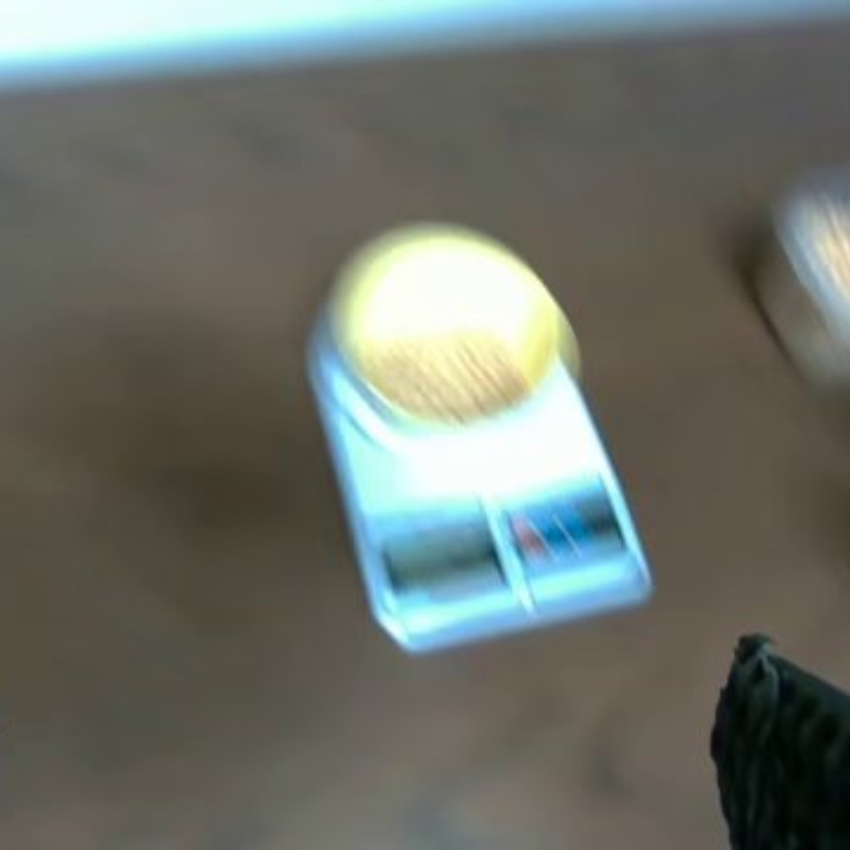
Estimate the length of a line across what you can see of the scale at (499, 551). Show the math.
Actual span ~ 15.9 cm
Opposite edges: (343, 493), (594, 429)
Apparent span = sqrt((594 - 343)**2 + (493 - 429)**2) = 259 px
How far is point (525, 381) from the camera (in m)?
0.45
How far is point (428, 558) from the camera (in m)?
0.42
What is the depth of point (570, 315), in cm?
54.5
